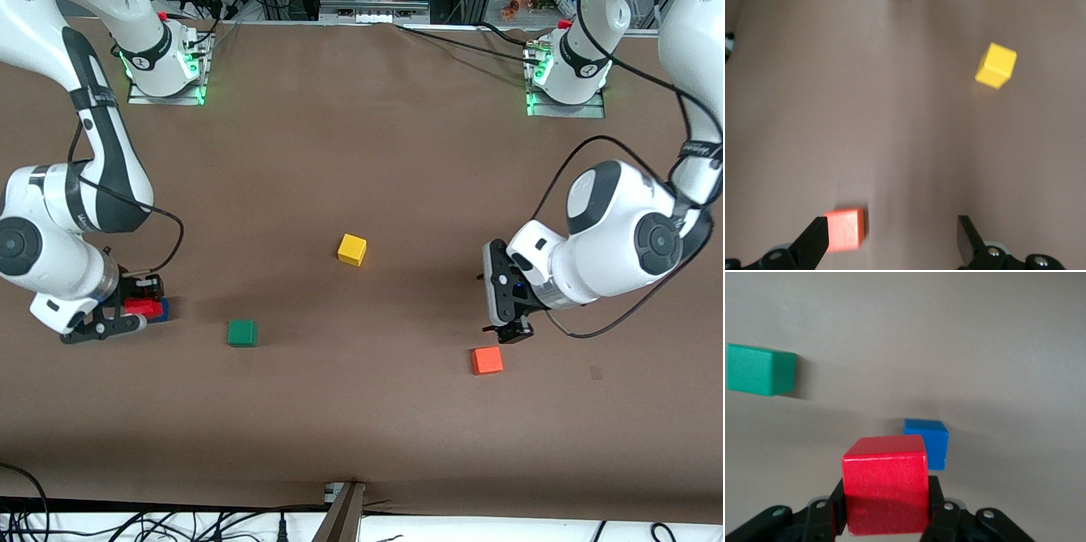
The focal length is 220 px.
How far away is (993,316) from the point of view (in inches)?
10.49

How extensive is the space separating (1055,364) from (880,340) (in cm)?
22.6

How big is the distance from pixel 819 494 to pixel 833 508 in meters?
0.225

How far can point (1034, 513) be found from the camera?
32.2 cm

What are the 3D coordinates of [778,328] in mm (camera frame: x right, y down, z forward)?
(-159, -99, 267)

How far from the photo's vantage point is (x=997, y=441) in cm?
29.9

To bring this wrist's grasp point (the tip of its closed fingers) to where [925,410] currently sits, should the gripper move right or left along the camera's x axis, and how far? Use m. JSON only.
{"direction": "right", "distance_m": 0.035}

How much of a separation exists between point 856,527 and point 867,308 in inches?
9.28

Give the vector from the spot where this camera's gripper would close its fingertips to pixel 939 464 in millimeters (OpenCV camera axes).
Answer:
(48, 6, 88)

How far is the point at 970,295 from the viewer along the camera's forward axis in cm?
26.2

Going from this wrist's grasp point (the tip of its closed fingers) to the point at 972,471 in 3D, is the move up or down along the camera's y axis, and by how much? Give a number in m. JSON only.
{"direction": "down", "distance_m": 0.031}

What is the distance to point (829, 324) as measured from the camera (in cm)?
26.7

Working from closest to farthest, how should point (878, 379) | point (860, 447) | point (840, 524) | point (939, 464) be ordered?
1. point (840, 524)
2. point (860, 447)
3. point (939, 464)
4. point (878, 379)

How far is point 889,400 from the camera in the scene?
28.7 centimetres

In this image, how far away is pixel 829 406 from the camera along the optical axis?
11.32 inches

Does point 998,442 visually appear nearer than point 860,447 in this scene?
No

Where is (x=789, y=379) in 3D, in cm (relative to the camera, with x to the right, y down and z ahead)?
(-14.4, -3.5, 26.8)

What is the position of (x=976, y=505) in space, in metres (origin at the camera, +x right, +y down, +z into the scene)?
(0.103, 0.144, 0.319)

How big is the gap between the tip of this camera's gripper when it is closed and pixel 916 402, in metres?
0.142

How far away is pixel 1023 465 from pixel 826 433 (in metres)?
0.278

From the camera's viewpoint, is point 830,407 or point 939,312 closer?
point 939,312

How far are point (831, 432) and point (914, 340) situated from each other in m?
0.164

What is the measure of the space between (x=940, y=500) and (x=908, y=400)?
17.6cm

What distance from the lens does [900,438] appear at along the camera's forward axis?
16.5cm

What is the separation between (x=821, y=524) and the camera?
9.7cm

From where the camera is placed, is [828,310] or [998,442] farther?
[998,442]

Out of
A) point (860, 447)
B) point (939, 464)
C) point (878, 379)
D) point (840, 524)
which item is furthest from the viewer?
point (878, 379)
